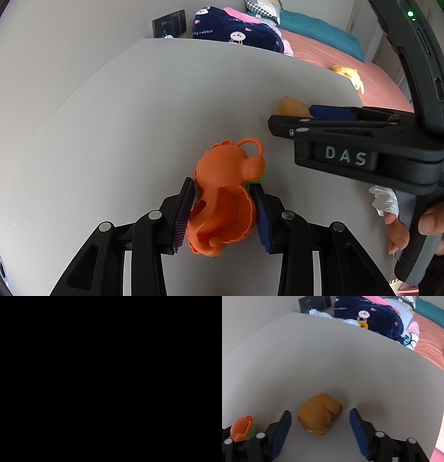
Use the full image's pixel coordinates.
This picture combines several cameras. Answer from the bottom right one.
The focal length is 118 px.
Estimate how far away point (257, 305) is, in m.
0.267
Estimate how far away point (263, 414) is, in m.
0.143
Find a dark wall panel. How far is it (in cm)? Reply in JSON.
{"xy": [314, 301], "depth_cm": 40.1}
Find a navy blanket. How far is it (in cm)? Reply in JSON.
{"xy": [368, 313], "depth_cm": 34.1}
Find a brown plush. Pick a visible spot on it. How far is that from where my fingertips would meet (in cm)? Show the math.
Where the fingertips would meet: at (321, 415), depth ≈ 12.9 cm
Brown plush: at (319, 413), depth ≈ 10.7 cm
Forward = object depth - fingertip depth = 10.7 - 12.9 = -2.2 cm
Right of the fingertips ≈ -0.2 cm
Down from the fingertips ≈ -0.7 cm
Distance = √(forward² + right² + down²) = √((-2.2)² + (-0.2)² + (-0.7)²) = 2.3 cm
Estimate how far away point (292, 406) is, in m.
0.145
